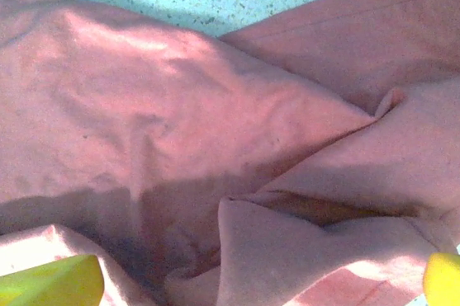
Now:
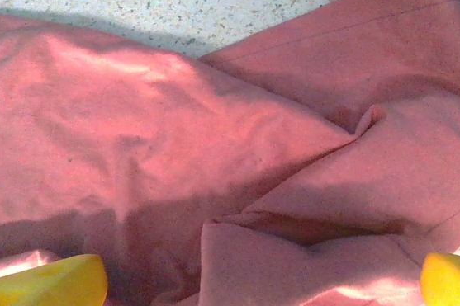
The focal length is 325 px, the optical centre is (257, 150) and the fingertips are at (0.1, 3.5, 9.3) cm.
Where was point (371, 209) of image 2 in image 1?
[388, 191]
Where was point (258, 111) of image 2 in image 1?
[278, 92]
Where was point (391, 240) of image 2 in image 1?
[407, 222]
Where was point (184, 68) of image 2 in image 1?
[203, 47]
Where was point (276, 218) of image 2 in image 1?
[292, 198]
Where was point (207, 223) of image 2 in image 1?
[224, 200]
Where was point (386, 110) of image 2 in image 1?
[406, 94]
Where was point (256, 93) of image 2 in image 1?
[276, 73]
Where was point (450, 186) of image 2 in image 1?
out of view
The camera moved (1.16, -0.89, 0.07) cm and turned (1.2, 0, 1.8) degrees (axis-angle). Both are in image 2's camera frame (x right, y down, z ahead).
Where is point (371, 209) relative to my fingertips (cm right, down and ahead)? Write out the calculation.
Same point in image 1: (388, 191)
Lens distortion: small
With the camera's turn undone = (388, 191) rotated by (-1.2, 0, -1.8) degrees = (390, 194)
Shift in x = 390 - 371 = 19 px
Pixels from centre = 390 - 257 = 133 px
Depth = (focal length · move right - pixels from centre · move ahead) / shift = (325 · 1.16 - 133 · 0.07) / 19 = (377 - 9.31) / 19 = 367.69 / 19 = 19.4 cm
Right of the camera = (x - centre x) · depth / focal length = (371 - 257) · 19.4 / 325 = 6.8 cm
Down from the camera = (y - centre y) · depth / focal length = (209 - 150) · 19.4 / 325 = 3.5 cm
Offset = (right, down, depth) - fingertips = (6.8, 3.5, 19.4) - (0.1, 3.5, 9.3) = (6.7, 0.0, 10.1) cm
Would closing now pinch that exact spot? no
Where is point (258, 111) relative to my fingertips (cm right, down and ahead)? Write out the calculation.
Same point in image 1: (278, 92)
Lens distortion: small
With the camera's turn undone = (278, 92) rotated by (-1.2, 0, -1.8) degrees = (276, 98)
Shift in x = 276 - 258 = 18 px
Pixels from centre = 276 - 257 = 19 px
Depth = (focal length · move right - pixels from centre · move ahead) / shift = (325 · 1.16 - 19 · 0.07) / 18 = (377 - 1.33) / 18 = 375.67 / 18 = 20.9 cm
Right of the camera = (x - centre x) · depth / focal length = (258 - 257) · 20.9 / 325 = 0.1 cm
Down from the camera = (y - centre y) · depth / focal length = (111 - 150) · 20.9 / 325 = -2.5 cm
Offset = (right, down, depth) - fingertips = (0.1, -2.5, 20.9) - (0.1, 3.5, 9.3) = (0.0, -6.0, 11.6) cm
Would closing now pinch that exact spot? no
